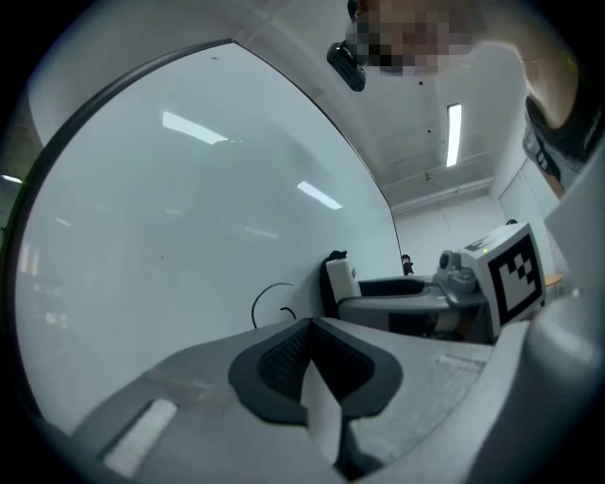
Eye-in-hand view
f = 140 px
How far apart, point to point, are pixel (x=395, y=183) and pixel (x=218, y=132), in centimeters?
As the crow flies, pixel (x=395, y=183) to pixel (x=218, y=132) is 340.5 centimeters.
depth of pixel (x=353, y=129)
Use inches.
From where the picture was taken, pixel (x=353, y=129) is about 69.7 inches away.
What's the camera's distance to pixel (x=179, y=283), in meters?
The estimated depth of pixel (x=179, y=283) from the camera is 0.067 meters.
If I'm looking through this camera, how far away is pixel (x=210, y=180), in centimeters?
Relative to the camera, pixel (x=210, y=180) sits at a depth of 8.9 centimeters.
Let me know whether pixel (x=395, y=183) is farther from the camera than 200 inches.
no
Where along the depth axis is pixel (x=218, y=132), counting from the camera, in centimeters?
Along the camera's viewing axis, pixel (x=218, y=132) is 9.6 centimeters out.
